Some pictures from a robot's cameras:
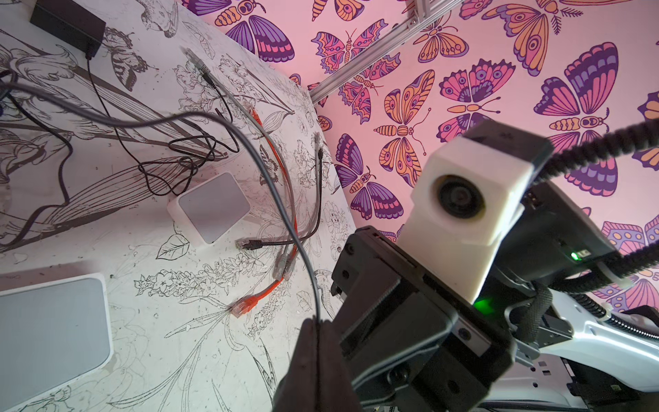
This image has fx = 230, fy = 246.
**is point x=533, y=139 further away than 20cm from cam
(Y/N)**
N

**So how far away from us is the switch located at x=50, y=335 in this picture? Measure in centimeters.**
16.7cm

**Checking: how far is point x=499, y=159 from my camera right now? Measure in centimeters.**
8.7cm

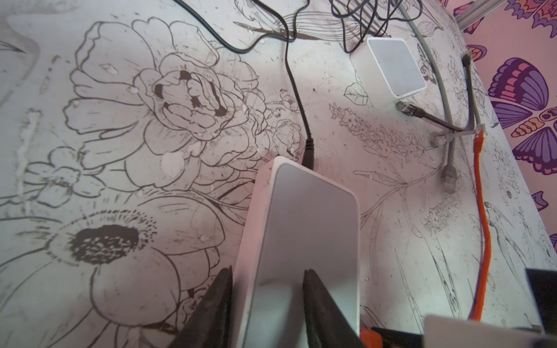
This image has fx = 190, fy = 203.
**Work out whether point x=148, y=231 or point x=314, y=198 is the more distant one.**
point x=314, y=198

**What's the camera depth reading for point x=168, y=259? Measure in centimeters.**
9.1cm

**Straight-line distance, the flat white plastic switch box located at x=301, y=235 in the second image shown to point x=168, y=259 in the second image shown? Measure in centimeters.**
6.4cm

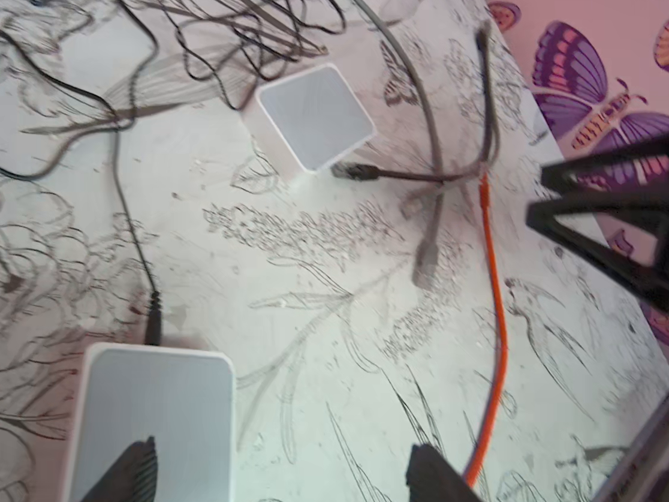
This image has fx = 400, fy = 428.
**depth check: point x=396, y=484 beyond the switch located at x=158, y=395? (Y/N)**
Y

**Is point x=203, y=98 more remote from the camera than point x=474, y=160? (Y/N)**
N

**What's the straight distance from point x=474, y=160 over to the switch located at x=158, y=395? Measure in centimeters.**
42.6cm

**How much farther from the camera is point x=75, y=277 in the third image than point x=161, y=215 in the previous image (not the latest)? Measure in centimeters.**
8.7cm

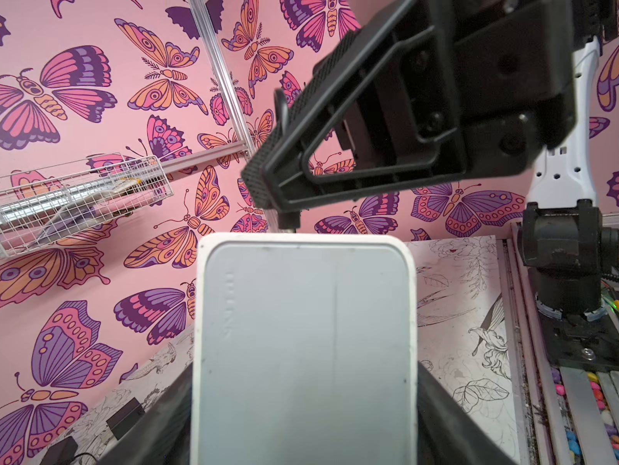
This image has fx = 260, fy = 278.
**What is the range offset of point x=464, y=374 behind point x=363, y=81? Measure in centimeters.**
26.5cm

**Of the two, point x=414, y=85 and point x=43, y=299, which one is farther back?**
point x=43, y=299

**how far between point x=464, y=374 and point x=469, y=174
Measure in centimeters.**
34.3cm

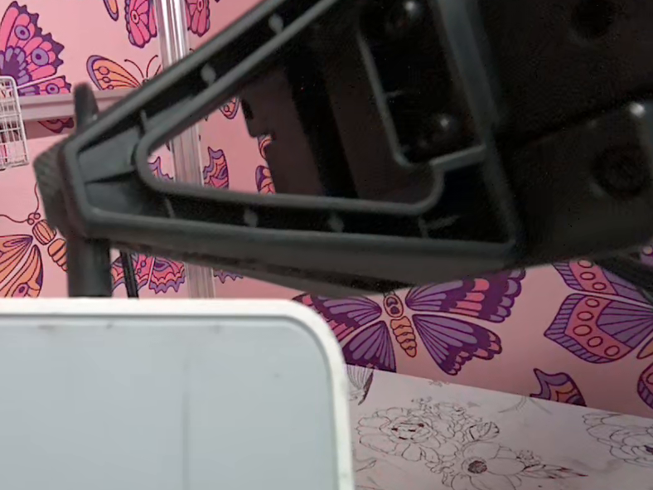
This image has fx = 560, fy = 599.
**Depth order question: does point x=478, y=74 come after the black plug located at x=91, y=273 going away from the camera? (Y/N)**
Y

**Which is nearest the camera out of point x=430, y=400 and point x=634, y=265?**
point x=634, y=265

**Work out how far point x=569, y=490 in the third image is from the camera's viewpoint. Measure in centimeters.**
37.7cm

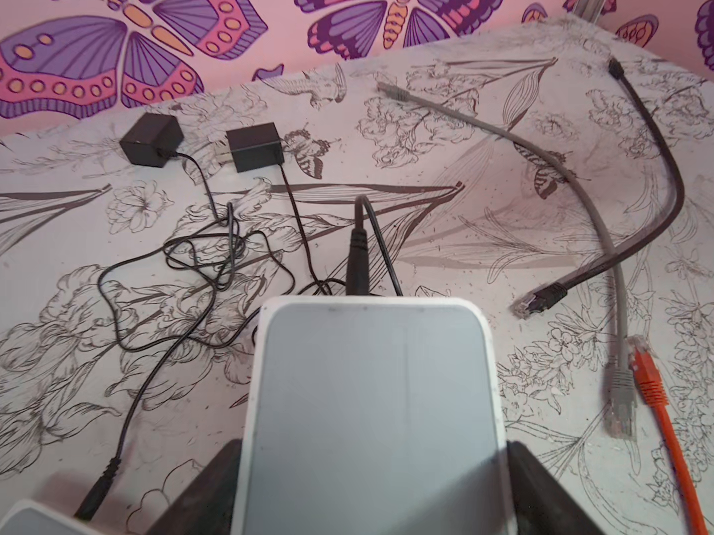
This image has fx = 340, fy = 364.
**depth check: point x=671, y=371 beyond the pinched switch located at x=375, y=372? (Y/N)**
Y

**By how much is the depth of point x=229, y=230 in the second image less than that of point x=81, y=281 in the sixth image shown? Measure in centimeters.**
16.4cm

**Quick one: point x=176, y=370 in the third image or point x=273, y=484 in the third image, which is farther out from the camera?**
point x=273, y=484 in the third image

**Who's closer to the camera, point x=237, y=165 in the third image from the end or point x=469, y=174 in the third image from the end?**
point x=469, y=174 in the third image from the end

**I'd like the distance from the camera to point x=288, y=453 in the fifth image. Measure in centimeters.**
9.0cm

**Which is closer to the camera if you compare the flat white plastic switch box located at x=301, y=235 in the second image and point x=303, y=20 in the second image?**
the flat white plastic switch box located at x=301, y=235 in the second image

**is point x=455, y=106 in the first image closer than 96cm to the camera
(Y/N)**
Y

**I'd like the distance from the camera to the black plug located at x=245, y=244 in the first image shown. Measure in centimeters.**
35.4cm

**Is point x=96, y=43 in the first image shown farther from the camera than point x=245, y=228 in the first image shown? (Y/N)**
N

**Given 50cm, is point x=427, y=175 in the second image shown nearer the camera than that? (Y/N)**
Y

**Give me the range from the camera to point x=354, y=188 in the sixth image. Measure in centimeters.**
33.4cm

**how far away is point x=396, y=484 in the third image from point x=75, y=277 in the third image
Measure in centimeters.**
22.0cm

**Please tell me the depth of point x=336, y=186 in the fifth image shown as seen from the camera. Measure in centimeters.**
12.9cm

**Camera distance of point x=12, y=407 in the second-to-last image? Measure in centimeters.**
7.4cm

